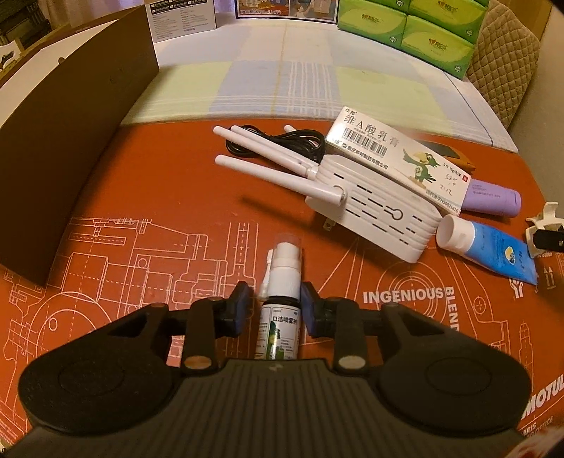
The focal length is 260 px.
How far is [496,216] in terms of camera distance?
0.656ft

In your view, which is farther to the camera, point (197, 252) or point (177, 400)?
point (197, 252)

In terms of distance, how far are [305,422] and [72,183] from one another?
0.891ft

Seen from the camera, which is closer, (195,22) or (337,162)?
(337,162)

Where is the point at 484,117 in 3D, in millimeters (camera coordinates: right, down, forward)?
(327, -166, 289)

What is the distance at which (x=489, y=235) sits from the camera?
0.167 m

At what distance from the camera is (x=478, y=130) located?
26.9cm

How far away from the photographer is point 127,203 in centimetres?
20.9

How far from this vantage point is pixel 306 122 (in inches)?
10.15

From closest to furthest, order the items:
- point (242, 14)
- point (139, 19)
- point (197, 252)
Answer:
point (197, 252), point (139, 19), point (242, 14)

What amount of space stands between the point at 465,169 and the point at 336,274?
0.189 m

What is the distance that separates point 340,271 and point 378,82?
11.01 inches

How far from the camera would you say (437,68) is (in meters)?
0.355

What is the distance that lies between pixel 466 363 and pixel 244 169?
15.0 cm

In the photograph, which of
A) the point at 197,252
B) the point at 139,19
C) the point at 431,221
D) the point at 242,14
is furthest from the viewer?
the point at 242,14

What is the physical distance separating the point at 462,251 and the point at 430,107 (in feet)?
0.731

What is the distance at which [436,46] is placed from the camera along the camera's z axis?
1.053 feet

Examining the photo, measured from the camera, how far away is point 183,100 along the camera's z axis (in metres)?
0.283

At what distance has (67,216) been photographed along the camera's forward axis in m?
0.197

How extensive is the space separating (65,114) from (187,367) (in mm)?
244

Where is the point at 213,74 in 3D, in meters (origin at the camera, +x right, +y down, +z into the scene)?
(-0.084, -0.203, 0.311)

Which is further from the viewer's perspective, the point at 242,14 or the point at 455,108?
the point at 242,14

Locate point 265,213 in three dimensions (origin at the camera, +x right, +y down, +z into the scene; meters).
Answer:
(-0.008, -0.008, 0.203)
